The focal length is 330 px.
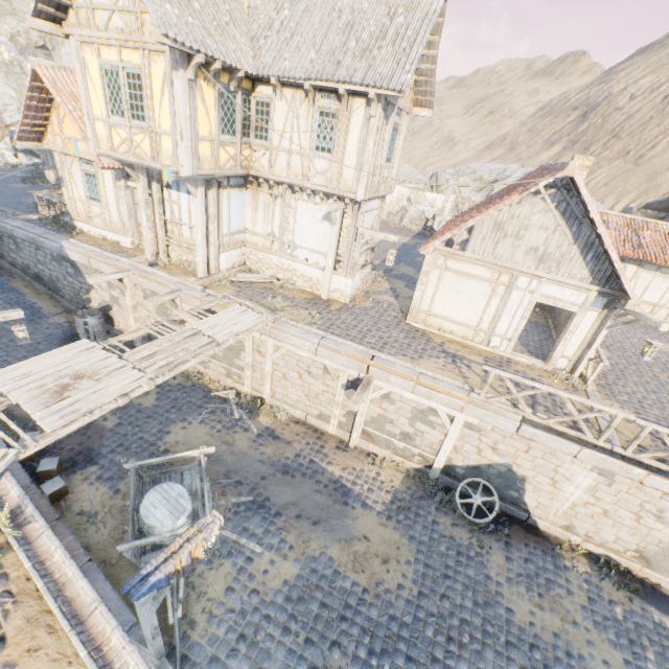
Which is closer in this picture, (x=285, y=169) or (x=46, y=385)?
(x=46, y=385)

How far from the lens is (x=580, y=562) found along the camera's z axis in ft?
30.3

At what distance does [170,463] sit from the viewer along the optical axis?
389 inches

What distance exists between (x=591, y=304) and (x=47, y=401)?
46.5 feet

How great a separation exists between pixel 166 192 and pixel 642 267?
73.0 feet

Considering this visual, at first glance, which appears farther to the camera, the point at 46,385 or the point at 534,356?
the point at 534,356

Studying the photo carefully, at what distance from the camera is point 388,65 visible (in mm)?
9578

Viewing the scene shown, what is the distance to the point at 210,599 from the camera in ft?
23.6

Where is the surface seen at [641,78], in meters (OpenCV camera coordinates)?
(51.31, -42.74, 55.94)

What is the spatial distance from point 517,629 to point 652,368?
11057 mm

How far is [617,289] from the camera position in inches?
381

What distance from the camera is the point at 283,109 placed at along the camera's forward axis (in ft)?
36.5

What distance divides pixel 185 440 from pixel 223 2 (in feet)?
44.9

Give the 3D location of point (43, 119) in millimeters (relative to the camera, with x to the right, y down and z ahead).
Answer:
(-11817, -8720, 13578)

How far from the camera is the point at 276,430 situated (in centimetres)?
1160

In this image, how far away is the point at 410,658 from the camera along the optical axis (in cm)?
694

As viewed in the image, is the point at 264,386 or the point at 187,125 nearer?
the point at 187,125

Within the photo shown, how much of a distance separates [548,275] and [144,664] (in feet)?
40.0

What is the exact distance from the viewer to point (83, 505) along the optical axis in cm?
849

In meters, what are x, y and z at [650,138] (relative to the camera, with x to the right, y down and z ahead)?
(42.04, -26.06, 44.47)

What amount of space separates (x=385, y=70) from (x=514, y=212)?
554 cm

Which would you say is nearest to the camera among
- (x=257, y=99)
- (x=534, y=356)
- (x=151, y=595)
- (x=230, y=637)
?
(x=151, y=595)

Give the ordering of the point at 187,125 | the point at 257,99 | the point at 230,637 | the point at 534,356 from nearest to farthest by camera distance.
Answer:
1. the point at 230,637
2. the point at 187,125
3. the point at 257,99
4. the point at 534,356
